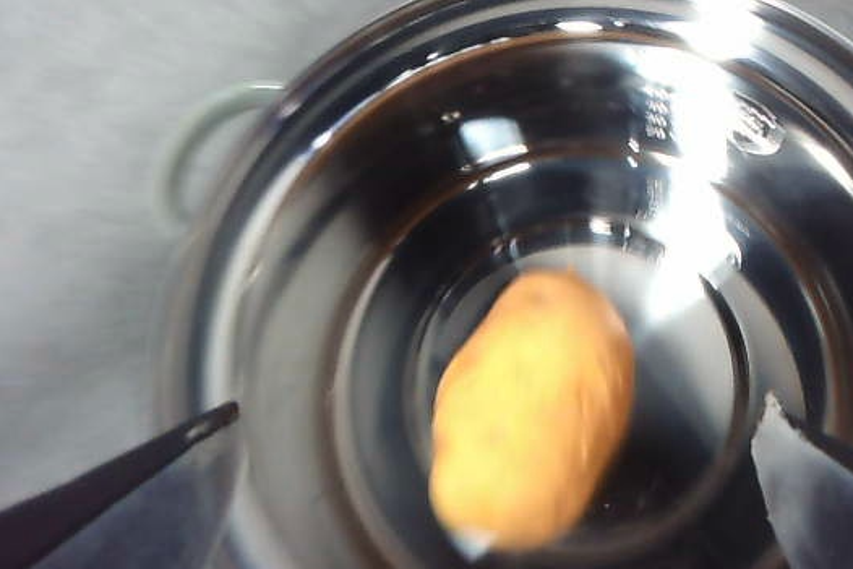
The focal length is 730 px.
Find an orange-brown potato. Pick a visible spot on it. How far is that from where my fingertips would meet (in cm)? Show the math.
Where the fingertips would meet: at (502, 422), depth ~ 13.4 cm
Orange-brown potato: at (531, 406), depth ~ 22.5 cm
Ahead = object depth - fingertip depth = 22.5 - 13.4 = 9.1 cm
Right of the fingertips ~ 0.9 cm
Down from the fingertips ~ 1.3 cm
Distance = sqrt(ahead**2 + right**2 + down**2) = sqrt(9.1**2 + 0.9**2 + 1.3**2) = 9.2 cm
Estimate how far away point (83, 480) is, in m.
0.097
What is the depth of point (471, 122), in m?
0.261
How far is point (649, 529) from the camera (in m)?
0.272
